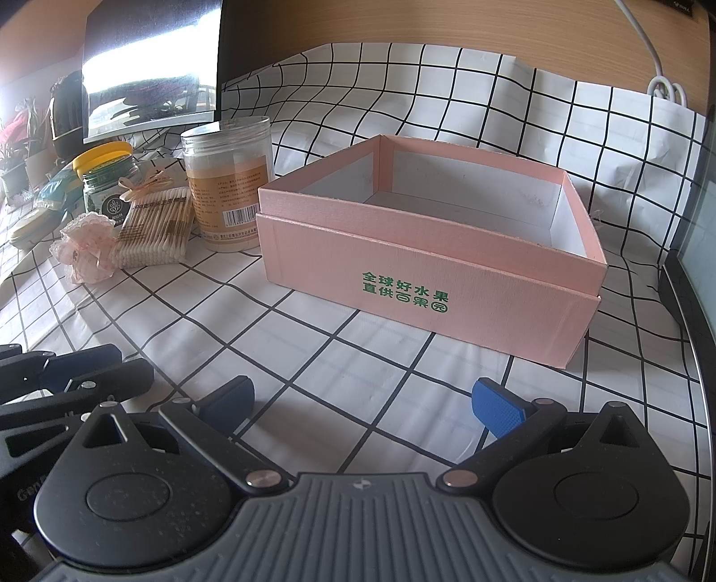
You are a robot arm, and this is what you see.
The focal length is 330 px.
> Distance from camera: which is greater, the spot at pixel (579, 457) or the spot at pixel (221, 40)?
the spot at pixel (221, 40)
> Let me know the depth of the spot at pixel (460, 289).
approximately 0.162 m
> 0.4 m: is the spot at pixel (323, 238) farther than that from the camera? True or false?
false
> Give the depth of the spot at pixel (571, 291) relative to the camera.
approximately 0.136 m
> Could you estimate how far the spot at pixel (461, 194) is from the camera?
approximately 0.309 m
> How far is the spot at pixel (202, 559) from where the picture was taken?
approximately 0.034 m
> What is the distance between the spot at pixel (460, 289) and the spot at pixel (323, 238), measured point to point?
approximately 0.077 m
